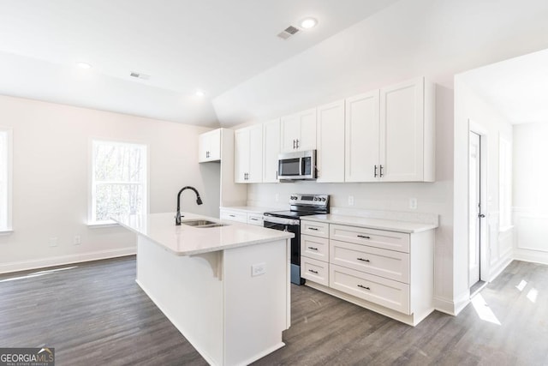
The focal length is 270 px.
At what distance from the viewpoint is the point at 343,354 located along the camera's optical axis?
208 cm

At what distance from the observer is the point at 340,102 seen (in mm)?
3350

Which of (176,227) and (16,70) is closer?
(176,227)

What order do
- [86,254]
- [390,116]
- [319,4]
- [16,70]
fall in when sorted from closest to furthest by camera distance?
[319,4]
[390,116]
[16,70]
[86,254]

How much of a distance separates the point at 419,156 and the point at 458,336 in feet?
5.27

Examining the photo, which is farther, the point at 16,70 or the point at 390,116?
the point at 16,70

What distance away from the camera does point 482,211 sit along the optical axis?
11.8 ft

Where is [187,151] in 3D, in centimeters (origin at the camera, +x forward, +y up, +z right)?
(571, 66, -181)

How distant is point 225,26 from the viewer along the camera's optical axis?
8.73ft

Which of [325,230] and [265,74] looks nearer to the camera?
[325,230]

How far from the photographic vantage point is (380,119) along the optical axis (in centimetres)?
296

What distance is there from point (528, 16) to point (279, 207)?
366 centimetres

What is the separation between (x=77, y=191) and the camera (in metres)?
4.50

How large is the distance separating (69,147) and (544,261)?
7876 millimetres

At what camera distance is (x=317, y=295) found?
3.19 metres

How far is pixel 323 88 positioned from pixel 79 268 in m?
4.46

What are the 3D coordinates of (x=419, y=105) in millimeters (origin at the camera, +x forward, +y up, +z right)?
(2670, 749, 1420)

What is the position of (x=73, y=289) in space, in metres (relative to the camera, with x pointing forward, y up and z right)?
(3.35, -1.29, -2.45)

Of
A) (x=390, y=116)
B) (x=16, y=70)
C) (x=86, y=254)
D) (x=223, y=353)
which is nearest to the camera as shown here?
(x=223, y=353)

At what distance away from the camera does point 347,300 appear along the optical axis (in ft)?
9.96

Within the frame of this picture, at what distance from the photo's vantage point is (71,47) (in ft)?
10.1

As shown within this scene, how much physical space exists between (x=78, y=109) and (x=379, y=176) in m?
4.77

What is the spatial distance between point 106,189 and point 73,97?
1.57m
